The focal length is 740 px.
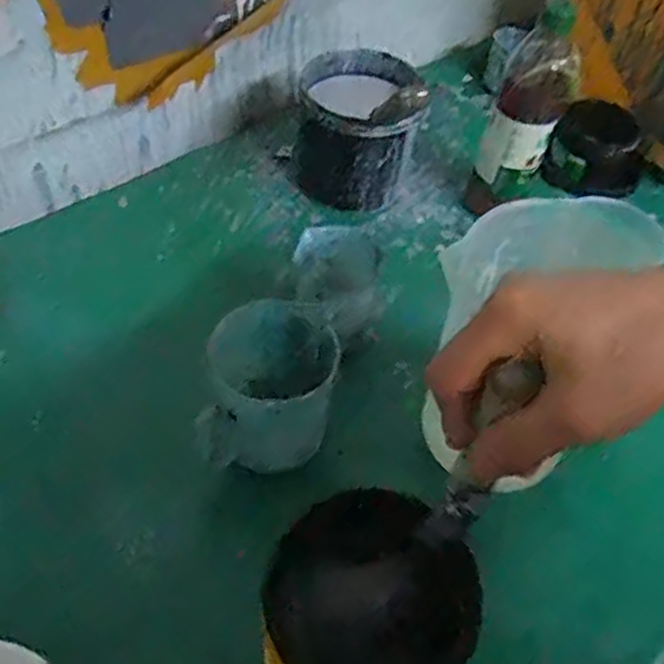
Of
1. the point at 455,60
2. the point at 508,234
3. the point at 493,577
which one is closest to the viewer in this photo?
the point at 508,234

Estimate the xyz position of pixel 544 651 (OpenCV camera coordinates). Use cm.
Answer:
(16.6, 24.9, 57.0)

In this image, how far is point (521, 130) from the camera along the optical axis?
2.282 feet

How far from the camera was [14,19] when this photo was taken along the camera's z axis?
2.077 feet

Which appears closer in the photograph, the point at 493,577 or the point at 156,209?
the point at 493,577

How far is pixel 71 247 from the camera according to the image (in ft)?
2.395

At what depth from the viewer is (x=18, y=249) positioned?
0.712m

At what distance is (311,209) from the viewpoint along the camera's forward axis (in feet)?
2.557

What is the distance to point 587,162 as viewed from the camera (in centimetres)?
85.4

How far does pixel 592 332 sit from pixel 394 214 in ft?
1.640

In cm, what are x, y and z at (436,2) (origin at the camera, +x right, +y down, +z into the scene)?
(13.1, -41.1, 92.6)

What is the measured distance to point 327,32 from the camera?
864mm

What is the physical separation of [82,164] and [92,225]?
72 mm

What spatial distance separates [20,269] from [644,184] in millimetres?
692

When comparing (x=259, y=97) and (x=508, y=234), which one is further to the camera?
(x=259, y=97)

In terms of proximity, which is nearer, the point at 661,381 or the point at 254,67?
the point at 661,381

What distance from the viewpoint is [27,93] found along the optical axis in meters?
0.682

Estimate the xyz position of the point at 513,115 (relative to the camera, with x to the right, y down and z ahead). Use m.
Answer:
(0.168, -0.200, 0.683)

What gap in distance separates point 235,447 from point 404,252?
0.295 metres

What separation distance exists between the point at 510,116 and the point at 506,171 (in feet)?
0.221

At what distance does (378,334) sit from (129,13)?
37.9 centimetres

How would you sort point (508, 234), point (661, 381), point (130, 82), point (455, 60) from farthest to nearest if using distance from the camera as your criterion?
point (455, 60)
point (130, 82)
point (508, 234)
point (661, 381)

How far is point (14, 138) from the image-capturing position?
70.6 centimetres
